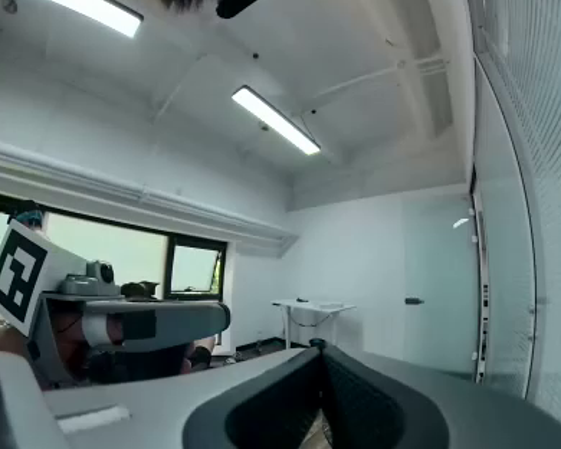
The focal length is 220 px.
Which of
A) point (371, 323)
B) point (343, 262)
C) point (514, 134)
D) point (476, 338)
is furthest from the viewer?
point (343, 262)

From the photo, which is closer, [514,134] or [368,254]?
[514,134]

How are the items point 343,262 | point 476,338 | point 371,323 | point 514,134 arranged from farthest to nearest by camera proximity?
point 343,262
point 371,323
point 476,338
point 514,134

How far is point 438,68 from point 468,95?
91.2 cm

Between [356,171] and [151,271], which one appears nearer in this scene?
[151,271]

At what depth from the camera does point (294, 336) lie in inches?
141.35

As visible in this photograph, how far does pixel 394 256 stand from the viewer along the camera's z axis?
258.6cm

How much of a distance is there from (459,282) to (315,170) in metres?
3.078

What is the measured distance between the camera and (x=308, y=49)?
1.858m

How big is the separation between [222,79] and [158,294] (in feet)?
9.467

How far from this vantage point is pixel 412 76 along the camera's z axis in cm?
175.8

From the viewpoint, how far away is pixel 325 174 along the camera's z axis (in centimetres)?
387.6

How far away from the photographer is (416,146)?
2779 millimetres

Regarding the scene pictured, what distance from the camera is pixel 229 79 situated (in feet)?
7.655

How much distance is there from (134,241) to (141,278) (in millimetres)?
512

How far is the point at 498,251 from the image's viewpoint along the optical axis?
0.900 meters

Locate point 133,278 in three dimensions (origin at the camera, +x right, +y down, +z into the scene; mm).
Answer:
(-2027, 686, 2729)

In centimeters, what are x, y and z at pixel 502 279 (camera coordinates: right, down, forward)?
(124.9, 30.2, 81.6)

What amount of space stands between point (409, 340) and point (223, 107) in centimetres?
383.5

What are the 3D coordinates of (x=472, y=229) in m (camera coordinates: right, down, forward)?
(2.212, 0.020, 1.924)

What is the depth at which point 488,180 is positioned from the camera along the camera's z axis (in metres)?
1.029

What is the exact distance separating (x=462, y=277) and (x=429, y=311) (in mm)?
576

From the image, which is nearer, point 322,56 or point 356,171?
point 322,56
